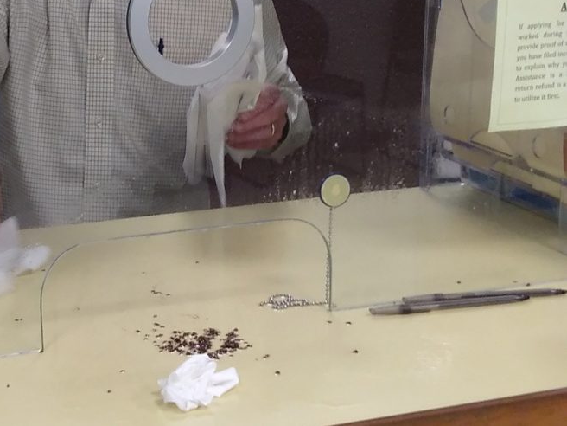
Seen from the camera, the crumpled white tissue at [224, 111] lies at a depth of 194 cm.
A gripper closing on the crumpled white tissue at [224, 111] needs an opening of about 11 cm.
